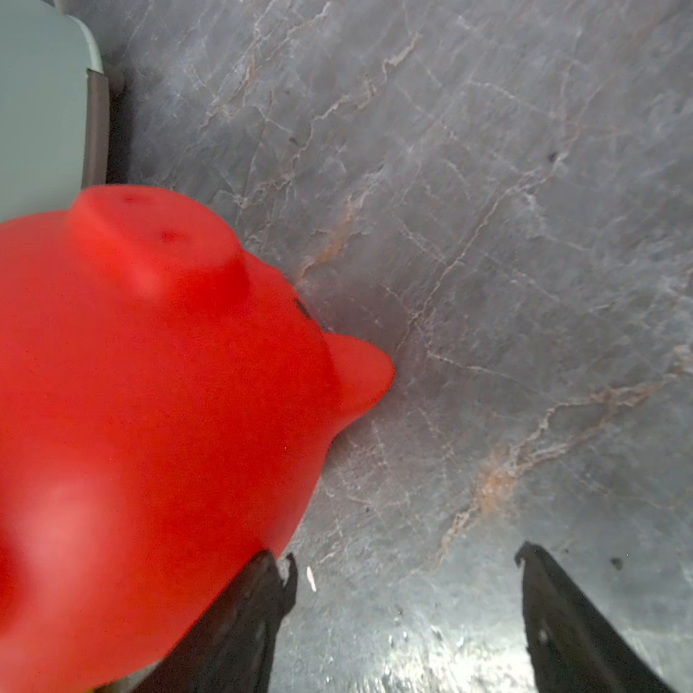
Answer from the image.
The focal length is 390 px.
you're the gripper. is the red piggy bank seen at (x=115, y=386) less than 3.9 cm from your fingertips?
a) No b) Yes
a)

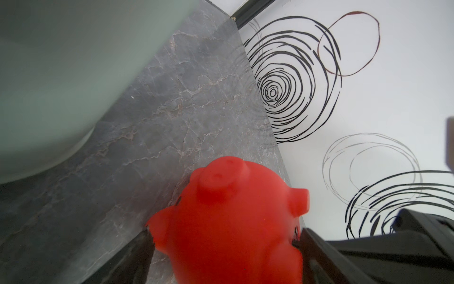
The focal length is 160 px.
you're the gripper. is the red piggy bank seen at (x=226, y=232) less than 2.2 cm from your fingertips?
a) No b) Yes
b)

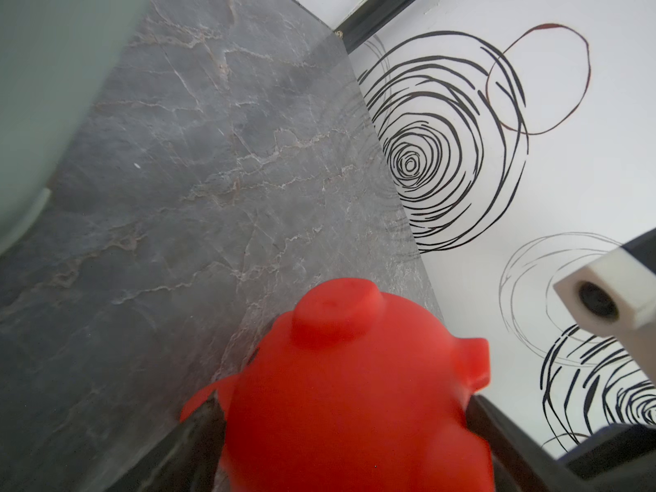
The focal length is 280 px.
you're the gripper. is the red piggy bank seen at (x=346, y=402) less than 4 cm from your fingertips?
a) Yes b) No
a)

